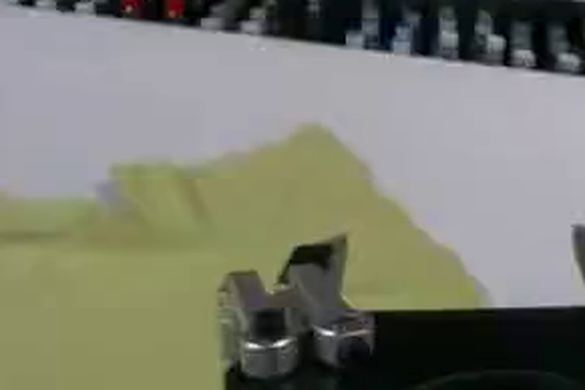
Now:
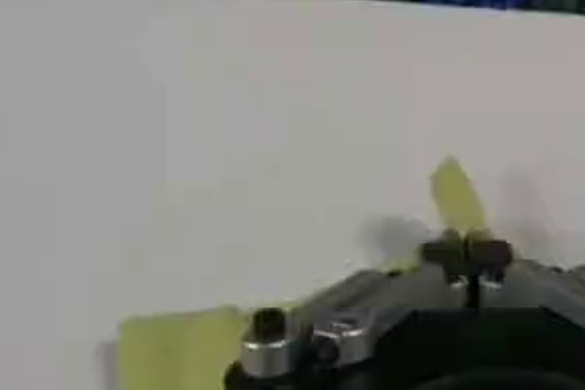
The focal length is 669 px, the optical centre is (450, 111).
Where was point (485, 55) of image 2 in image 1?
[348, 73]
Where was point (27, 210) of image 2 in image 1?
[74, 125]
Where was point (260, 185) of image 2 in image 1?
[207, 123]
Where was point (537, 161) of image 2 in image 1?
[365, 122]
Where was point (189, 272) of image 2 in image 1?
[167, 154]
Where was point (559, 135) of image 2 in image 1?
[381, 111]
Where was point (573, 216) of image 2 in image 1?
[378, 144]
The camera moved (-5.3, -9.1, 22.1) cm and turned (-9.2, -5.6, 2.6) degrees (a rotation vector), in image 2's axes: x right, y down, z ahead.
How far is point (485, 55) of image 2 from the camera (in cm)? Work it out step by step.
Match in image 1: (348, 73)
Lens distortion: small
Corrected for the turn = (348, 73) rotated by (9.2, 5.6, -2.6) degrees = (409, -33)
Disparity in y = -33 − 55 = -88 px
Pixels from centre = -33 − 111 = -144 px
Depth = (focal length × move down − pixels from centre × move ahead) ÷ disparity = (669 × (-9.1) − (-144) × 22.1) ÷ (-88) = (-6087.9 − (-3182.4)) ÷ (-88) = -2905.5 ÷ (-88) = 33.0 cm
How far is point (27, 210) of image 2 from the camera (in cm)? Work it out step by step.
Match in image 1: (74, 125)
Lens distortion: small
Corrected for the turn = (74, 125) rotated by (9.2, 5.6, -2.6) degrees = (152, 34)
Disparity in y = 34 − 210 = -176 px
Pixels from centre = 34 − 111 = -77 px
Depth = (focal length × move down − pixels from centre × move ahead) ÷ disparity = (669 × (-9.1) − (-77) × 22.1) ÷ (-176) = (-6087.9 − (-1701.7)) ÷ (-176) = -4386.2 ÷ (-176) = 24.9 cm
